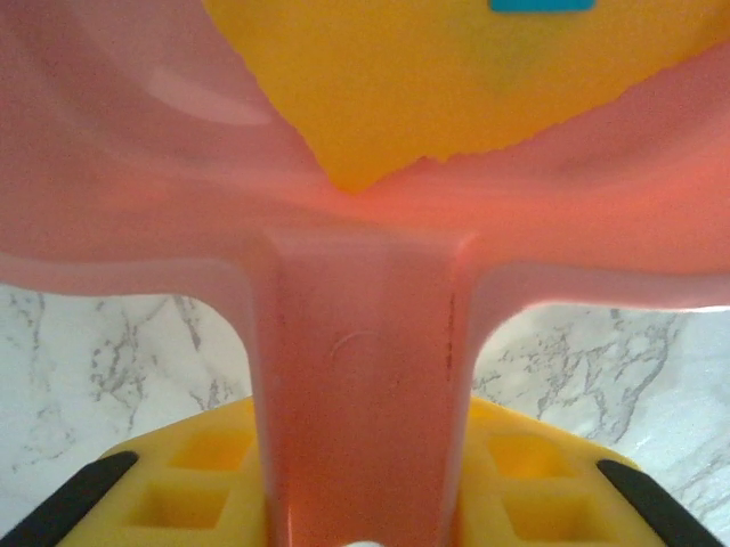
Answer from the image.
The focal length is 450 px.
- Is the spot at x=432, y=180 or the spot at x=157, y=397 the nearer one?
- Pretty sure it's the spot at x=432, y=180.
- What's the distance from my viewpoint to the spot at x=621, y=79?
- Around 0.070 metres.
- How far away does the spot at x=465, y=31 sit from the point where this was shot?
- The camera is 0.068 metres from the spot at x=465, y=31.
